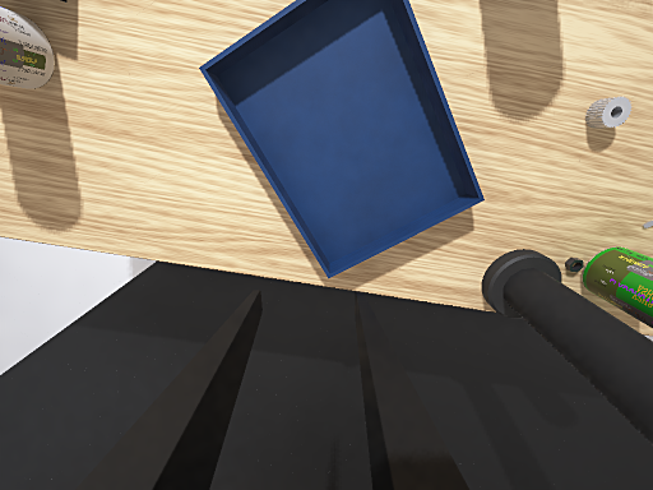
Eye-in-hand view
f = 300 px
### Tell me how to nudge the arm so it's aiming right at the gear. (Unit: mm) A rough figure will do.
right 290 millimeters, up 87 millimeters

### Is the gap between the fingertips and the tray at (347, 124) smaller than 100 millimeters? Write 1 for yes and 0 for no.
0

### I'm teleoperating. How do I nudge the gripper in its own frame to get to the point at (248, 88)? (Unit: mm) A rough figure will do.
left 76 millimeters, up 110 millimeters, forward 225 millimeters

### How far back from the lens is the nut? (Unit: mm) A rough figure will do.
376 millimeters

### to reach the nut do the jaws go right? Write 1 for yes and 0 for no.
1

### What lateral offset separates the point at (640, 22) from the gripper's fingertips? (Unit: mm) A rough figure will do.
right 312 millimeters

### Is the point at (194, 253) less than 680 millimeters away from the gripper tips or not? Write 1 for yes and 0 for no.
1

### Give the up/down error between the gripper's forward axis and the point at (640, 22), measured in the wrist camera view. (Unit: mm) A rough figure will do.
up 168 millimeters

